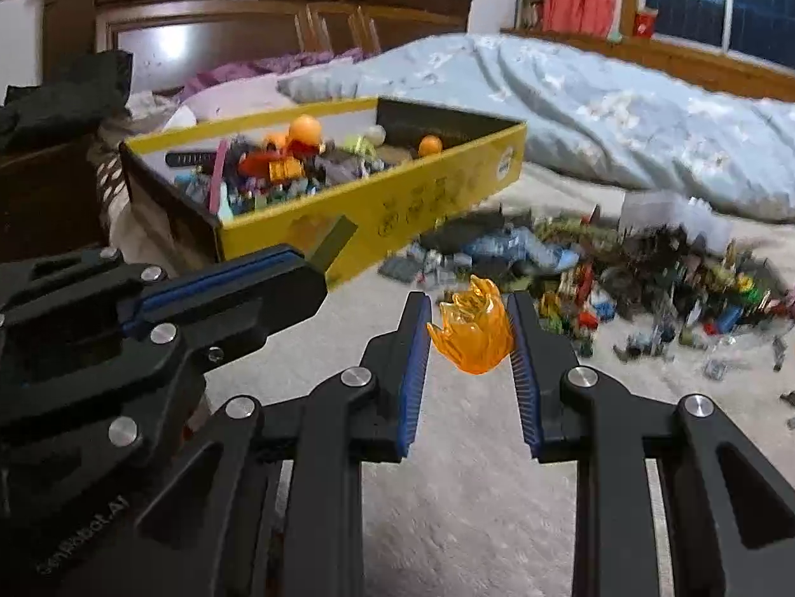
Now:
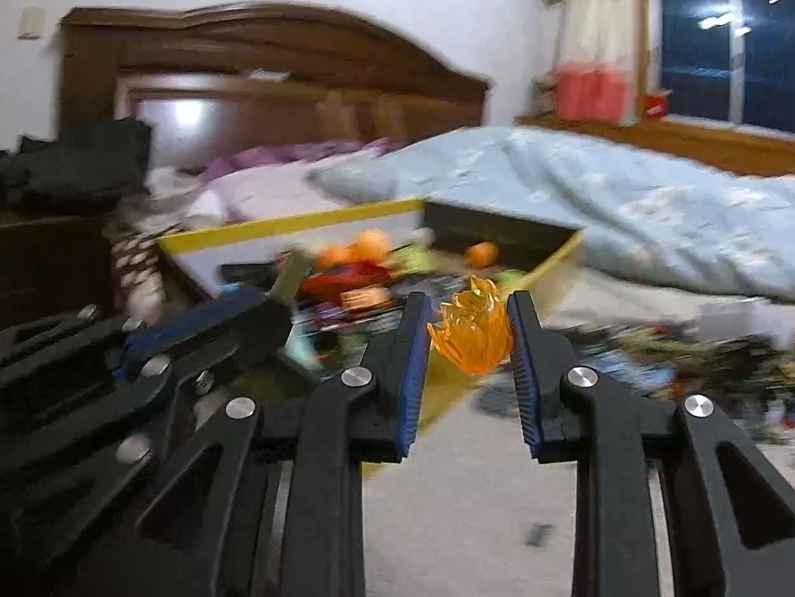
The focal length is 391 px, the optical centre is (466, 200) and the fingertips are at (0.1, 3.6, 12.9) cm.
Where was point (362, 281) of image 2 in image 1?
[286, 156]
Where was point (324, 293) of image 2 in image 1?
[253, 169]
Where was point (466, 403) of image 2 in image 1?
[375, 270]
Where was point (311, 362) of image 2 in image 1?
[229, 223]
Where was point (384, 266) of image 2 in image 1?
[316, 145]
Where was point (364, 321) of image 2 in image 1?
[280, 188]
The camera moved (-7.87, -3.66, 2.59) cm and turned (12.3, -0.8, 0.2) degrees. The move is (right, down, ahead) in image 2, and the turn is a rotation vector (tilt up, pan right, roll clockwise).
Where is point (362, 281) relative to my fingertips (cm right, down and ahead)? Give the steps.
Same point in image 1: (286, 156)
Lens distortion: too large to triangulate
Estimated depth ≈ 32.5 cm
Right of the camera ≈ -9.0 cm
Down from the camera ≈ 7.0 cm
Offset = (right, down, depth) - fingertips = (-9.0, 7.0, 32.5) - (0.1, 3.6, 12.9) = (-9.1, 3.4, 19.6) cm
Between the fingers? no
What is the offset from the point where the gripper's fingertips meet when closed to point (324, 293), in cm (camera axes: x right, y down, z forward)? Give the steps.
Same point in image 1: (253, 169)
Lens distortion: too large to triangulate
Estimated depth ≈ 31.6 cm
Right of the camera ≈ -12.3 cm
Down from the camera ≈ 8.1 cm
Offset = (right, down, depth) - fingertips = (-12.3, 8.1, 31.6) - (0.1, 3.6, 12.9) = (-12.4, 4.5, 18.7) cm
Between the fingers? no
